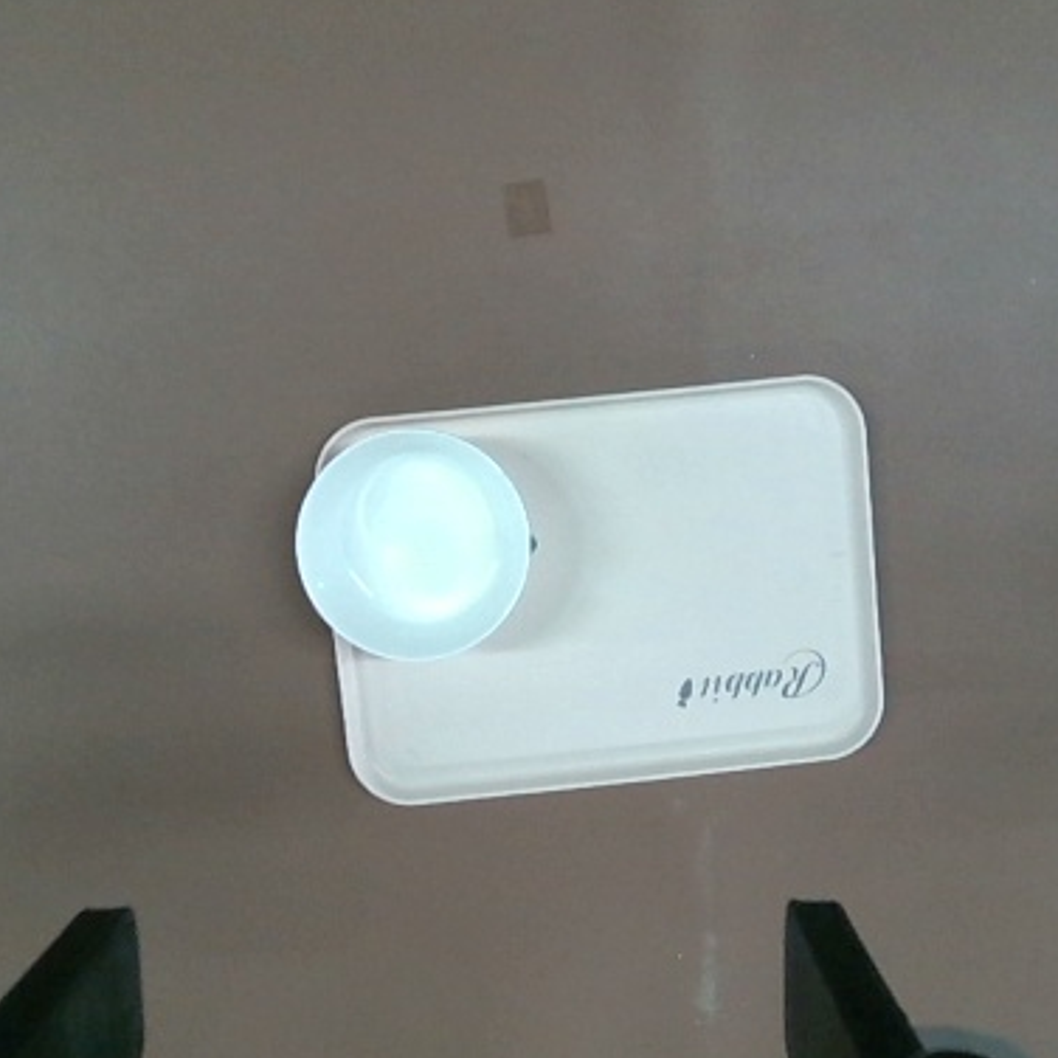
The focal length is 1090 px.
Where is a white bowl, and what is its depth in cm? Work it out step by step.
Position in the image: (409, 530)
Endpoints: (296, 545), (530, 545)
Apparent size = 530 - 296 = 234 px
Real size ≈ 12.1 cm
Depth = focal length · real size / apparent size = 1090 · 12.1 / 234 = 56.4 cm
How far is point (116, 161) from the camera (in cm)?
58.4
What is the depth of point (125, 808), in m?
0.619
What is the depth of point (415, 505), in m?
0.590
